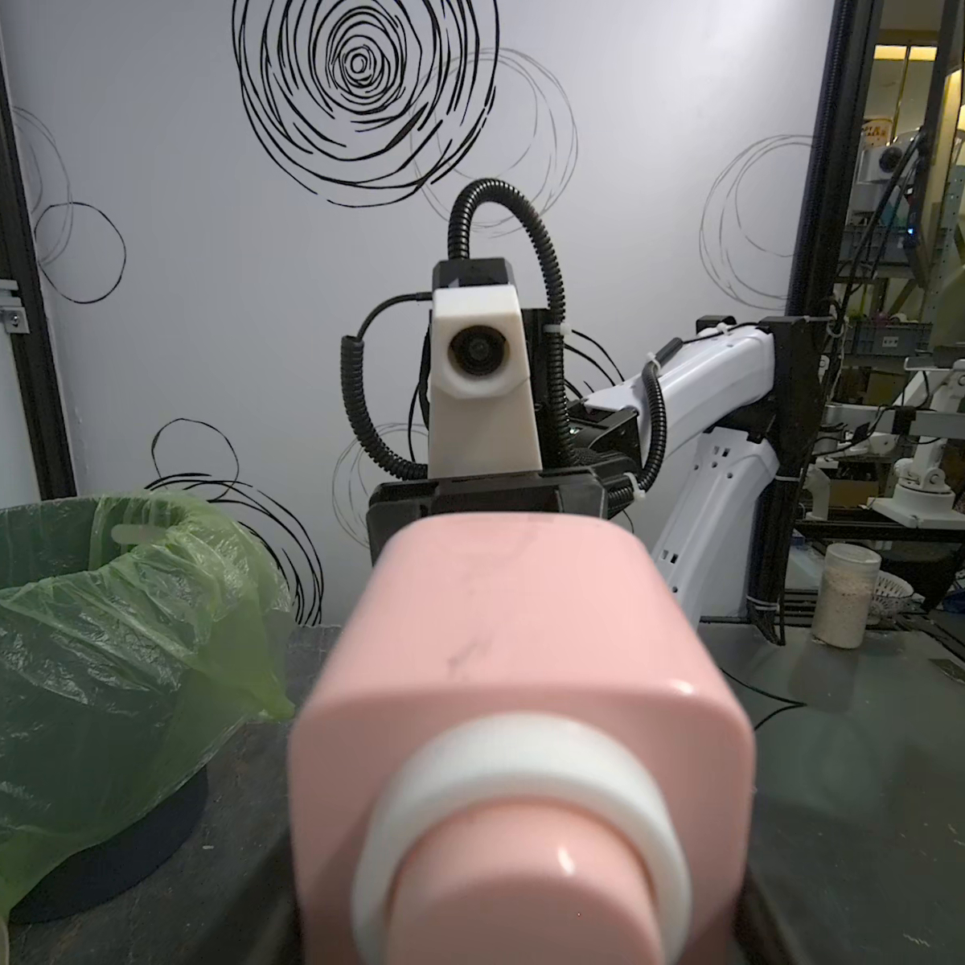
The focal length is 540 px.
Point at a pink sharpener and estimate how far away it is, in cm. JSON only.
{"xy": [521, 745], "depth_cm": 6.0}
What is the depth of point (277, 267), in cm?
70.6
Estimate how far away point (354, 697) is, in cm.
6.3
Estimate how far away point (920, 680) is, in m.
0.69
